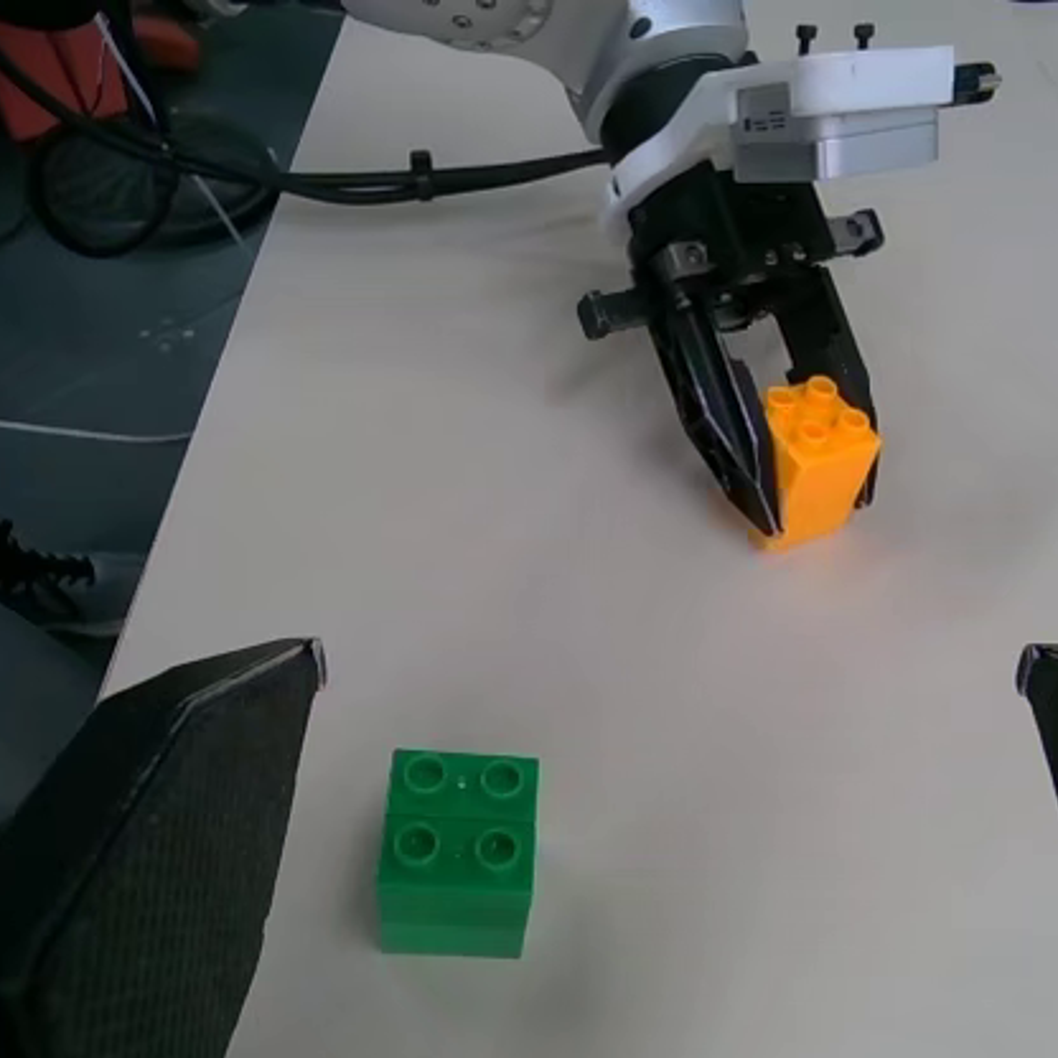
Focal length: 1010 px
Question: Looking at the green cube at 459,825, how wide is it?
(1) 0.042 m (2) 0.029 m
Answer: 2

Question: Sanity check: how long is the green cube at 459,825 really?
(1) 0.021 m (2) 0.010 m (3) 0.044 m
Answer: 3

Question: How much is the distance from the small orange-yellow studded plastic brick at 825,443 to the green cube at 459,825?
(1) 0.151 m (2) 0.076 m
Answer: 1

